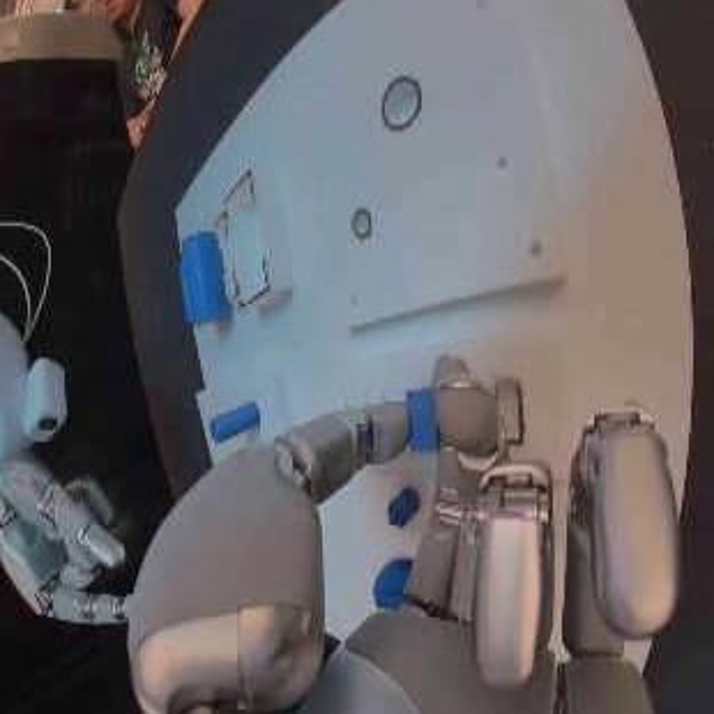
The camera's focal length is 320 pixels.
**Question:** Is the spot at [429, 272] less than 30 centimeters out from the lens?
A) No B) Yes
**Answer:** B

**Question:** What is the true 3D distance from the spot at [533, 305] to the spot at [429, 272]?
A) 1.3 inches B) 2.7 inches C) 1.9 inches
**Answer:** C

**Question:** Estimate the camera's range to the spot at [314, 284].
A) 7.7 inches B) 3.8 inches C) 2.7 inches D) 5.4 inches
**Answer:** A

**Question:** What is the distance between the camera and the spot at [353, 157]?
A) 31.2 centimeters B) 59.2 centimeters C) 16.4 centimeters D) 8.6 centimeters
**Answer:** C

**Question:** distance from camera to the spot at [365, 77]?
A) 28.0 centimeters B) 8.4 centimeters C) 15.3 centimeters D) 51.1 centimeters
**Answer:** C

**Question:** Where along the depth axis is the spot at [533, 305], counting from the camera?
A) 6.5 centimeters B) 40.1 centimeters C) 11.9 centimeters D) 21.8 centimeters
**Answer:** C

